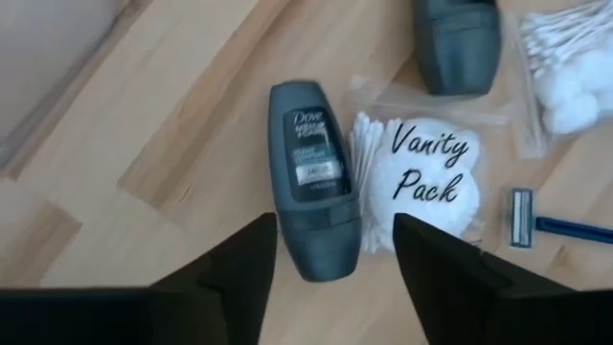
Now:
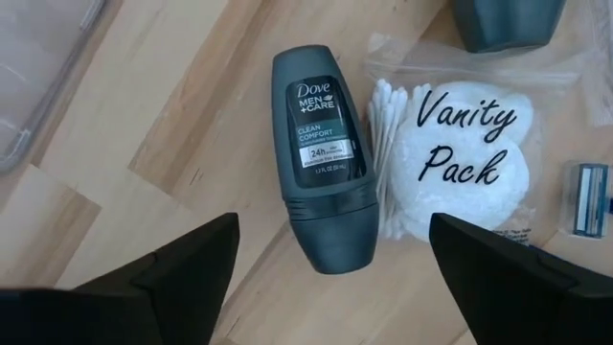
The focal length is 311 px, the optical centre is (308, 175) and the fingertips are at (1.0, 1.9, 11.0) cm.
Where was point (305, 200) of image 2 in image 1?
[300, 212]
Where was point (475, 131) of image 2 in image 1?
[438, 158]
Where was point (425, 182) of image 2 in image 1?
[399, 200]
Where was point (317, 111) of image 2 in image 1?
[311, 136]
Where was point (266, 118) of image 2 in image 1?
[261, 140]
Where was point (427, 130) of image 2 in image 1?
[400, 156]
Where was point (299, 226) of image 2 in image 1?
[293, 237]
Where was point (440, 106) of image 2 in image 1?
[410, 137]
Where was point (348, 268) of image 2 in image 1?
[335, 276]
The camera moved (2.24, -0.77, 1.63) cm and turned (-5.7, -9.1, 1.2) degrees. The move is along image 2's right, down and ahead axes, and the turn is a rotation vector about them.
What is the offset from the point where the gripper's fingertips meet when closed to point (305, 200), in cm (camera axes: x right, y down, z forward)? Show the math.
Match in image 1: (300, 212)
Lens distortion: small
With the camera's turn undone = (300, 212) rotated by (5.7, 9.1, -1.2) degrees = (350, 181)
Parallax in x = 350 - 305 = 45 px
Pixels from centre = 350 - 308 = 42 px
Depth = (focal length * move right - pixels from centre * move ahead) / parallax = (311 * 2.24 - 42 * 1.63) / 45 = (696.64 - 68.46) / 45 = 628.18 / 45 = 14.0 cm
Right of the camera = (x - centre x) * depth / focal length = (305 - 308) * 14.0 / 311 = -0.1 cm
Down from the camera = (y - centre y) * depth / focal length = (200 - 175) * 14.0 / 311 = 1.1 cm
Offset = (right, down, depth) - fingertips = (-0.1, 1.1, 14.0) - (1.0, 1.9, 11.0) = (-1.1, -0.8, 3.0) cm
Between the fingers? no
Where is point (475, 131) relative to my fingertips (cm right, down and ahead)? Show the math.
Match in image 1: (438, 158)
Lens distortion: small
With the camera's turn undone = (438, 158) rotated by (5.7, 9.1, -1.2) degrees = (502, 120)
Parallax in x = 502 - 475 = 27 px
Pixels from centre = 502 - 308 = 194 px
Depth = (focal length * move right - pixels from centre * move ahead) / parallax = (311 * 2.24 - 194 * 1.63) / 27 = (696.64 - 316.22) / 27 = 380.42 / 27 = 14.1 cm
Right of the camera = (x - centre x) * depth / focal length = (475 - 308) * 14.1 / 311 = 7.6 cm
Down from the camera = (y - centre y) * depth / focal length = (131 - 175) * 14.1 / 311 = -2.0 cm
Offset = (right, down, depth) - fingertips = (7.6, -2.0, 14.1) - (1.0, 1.9, 11.0) = (6.6, -3.9, 3.1) cm
Between the fingers? no
